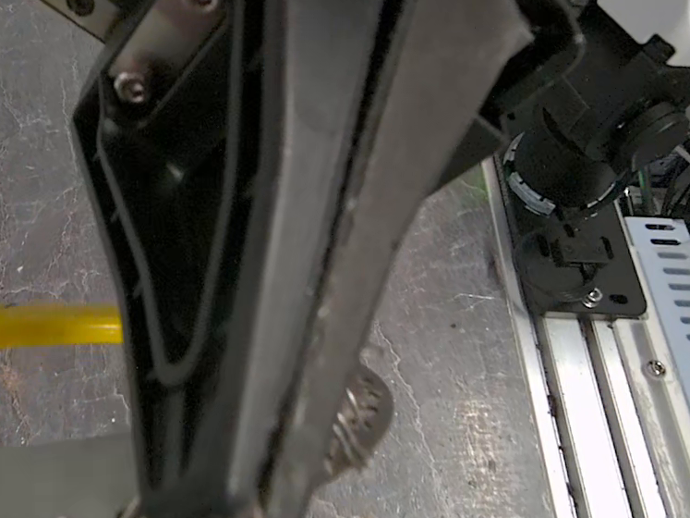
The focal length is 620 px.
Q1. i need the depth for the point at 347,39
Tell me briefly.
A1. The estimated depth of the point at 347,39 from the camera is 7.5 centimetres.

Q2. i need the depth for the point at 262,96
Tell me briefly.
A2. The estimated depth of the point at 262,96 from the camera is 7.0 centimetres.

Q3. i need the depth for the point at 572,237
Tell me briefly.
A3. The estimated depth of the point at 572,237 from the camera is 48.0 centimetres.

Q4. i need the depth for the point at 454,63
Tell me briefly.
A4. The estimated depth of the point at 454,63 from the camera is 8.8 centimetres.

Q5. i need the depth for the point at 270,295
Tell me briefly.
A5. The estimated depth of the point at 270,295 from the camera is 6.4 centimetres.

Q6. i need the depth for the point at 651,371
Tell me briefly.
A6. The estimated depth of the point at 651,371 from the camera is 46.1 centimetres.

